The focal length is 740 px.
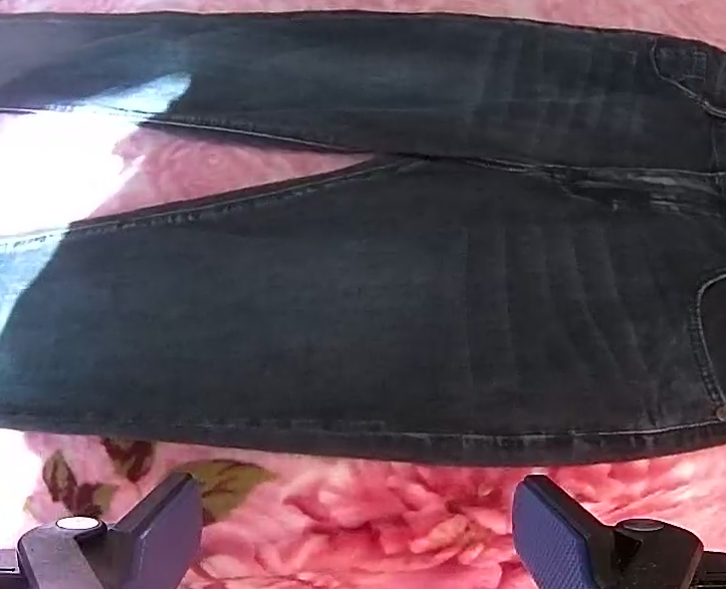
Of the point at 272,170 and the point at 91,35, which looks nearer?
the point at 272,170

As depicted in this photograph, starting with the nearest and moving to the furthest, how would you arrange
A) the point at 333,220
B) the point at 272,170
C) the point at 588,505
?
the point at 588,505, the point at 333,220, the point at 272,170

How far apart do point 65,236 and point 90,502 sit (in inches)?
9.86

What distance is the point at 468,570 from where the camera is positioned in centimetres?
48.3

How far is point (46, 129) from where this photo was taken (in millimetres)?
715

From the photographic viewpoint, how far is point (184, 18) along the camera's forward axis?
804mm

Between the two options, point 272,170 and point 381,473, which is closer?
point 381,473

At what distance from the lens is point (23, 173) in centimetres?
67.8

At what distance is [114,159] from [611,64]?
481 mm

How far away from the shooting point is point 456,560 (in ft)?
1.528

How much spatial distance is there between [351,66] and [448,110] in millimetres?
125

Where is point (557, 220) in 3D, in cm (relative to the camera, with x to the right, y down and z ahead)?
(14.4, -5.5, 53.5)

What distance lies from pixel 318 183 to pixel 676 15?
17.78 inches

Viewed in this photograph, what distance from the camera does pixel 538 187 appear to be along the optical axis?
1.839ft

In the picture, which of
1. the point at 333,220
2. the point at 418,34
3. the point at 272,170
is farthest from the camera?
the point at 418,34

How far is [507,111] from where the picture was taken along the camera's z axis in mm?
630

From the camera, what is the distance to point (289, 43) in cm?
74.8

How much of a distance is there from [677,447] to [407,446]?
17.1cm

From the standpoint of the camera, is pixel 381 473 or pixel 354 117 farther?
pixel 354 117

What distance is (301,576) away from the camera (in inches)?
17.61

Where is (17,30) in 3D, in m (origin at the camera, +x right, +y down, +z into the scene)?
(-0.444, -0.343, 0.841)

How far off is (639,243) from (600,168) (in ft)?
0.269

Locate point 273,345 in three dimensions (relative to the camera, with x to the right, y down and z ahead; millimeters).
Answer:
(-62, 35, 510)
